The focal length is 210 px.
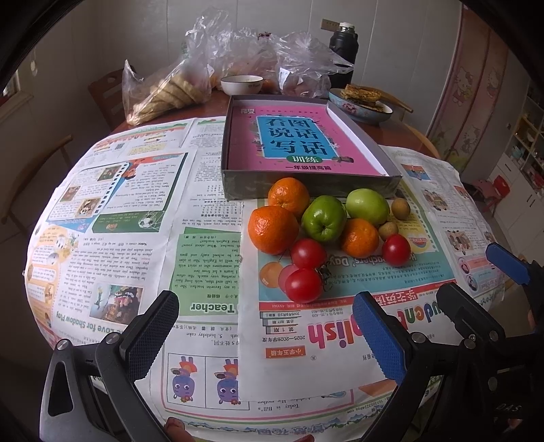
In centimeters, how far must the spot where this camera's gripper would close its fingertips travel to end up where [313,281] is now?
3.8

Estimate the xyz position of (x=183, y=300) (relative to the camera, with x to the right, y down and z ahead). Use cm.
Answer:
(-7.0, 5.6, 15.6)

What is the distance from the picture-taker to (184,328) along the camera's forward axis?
14.2cm

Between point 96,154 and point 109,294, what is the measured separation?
0.340m

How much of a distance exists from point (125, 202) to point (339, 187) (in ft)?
0.870

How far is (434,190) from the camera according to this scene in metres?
0.292

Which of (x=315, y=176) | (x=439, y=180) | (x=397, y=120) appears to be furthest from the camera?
(x=397, y=120)

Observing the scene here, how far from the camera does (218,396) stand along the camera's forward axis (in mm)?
111

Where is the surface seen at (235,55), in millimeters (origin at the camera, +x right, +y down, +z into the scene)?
(-88, -484, 417)

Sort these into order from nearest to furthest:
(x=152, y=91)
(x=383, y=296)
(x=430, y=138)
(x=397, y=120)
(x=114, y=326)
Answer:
(x=114, y=326) < (x=383, y=296) < (x=152, y=91) < (x=397, y=120) < (x=430, y=138)

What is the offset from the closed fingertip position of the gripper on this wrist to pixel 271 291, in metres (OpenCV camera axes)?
(0.003, 0.013, 0.037)

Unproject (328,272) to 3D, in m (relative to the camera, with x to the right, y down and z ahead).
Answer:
(0.051, 0.034, 0.170)

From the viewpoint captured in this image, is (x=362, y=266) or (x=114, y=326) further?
(x=362, y=266)

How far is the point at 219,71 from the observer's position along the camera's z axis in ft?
1.498

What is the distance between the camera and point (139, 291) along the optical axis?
156 millimetres

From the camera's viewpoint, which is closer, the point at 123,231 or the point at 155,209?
the point at 123,231

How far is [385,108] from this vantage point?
450mm

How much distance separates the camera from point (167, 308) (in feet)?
0.300

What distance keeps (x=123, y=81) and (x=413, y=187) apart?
0.606 meters

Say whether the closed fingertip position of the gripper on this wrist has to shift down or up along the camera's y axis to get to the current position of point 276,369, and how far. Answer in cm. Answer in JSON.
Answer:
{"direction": "down", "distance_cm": 6.3}

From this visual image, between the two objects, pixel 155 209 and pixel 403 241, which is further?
pixel 155 209

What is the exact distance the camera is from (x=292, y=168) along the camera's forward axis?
259 millimetres

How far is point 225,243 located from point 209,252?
0.018 metres

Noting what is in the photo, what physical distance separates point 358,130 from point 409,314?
0.305 meters

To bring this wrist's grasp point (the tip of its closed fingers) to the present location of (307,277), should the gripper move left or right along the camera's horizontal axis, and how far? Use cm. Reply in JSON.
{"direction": "right", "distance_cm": 2.9}

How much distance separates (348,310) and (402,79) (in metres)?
1.574

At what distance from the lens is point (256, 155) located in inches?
10.85
